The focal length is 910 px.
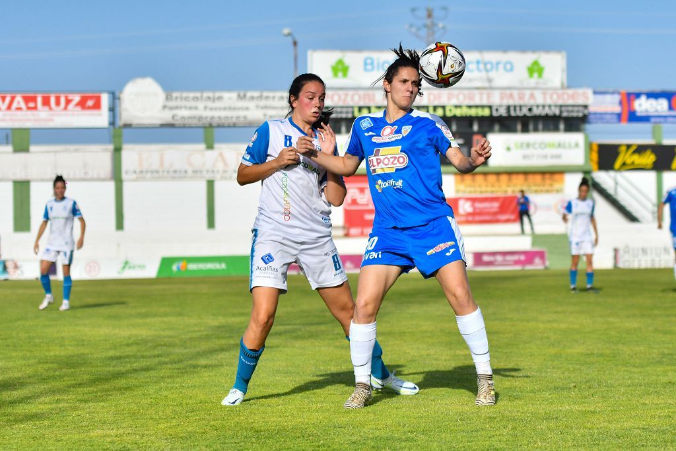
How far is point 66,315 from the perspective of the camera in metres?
14.7

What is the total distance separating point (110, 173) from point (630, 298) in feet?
113

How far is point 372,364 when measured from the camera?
6.80m

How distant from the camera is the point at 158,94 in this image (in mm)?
46281

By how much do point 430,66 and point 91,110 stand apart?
4172 cm

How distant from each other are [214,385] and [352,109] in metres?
40.0

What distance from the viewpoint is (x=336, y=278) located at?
6430 mm

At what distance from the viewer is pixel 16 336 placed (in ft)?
37.4

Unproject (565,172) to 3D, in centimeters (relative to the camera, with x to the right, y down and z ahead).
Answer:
(1191, -280, 4766)

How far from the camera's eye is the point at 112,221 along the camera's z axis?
47.8 m

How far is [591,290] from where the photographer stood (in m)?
19.5

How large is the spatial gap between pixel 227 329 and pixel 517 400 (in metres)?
6.69

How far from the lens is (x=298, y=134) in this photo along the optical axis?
6418mm

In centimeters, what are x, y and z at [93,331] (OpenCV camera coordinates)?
(-324, 141, 1204)

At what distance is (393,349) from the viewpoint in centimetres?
973

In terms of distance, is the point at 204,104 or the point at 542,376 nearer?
the point at 542,376

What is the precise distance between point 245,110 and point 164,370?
39.2 m

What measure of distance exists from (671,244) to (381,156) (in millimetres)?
30788

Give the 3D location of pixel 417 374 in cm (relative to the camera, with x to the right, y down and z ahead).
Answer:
(68, 128, 779)

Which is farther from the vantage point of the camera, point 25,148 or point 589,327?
point 25,148

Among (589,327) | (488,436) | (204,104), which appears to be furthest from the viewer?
(204,104)

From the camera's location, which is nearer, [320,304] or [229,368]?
[229,368]

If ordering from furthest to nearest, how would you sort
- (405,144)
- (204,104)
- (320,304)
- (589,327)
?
(204,104) → (320,304) → (589,327) → (405,144)
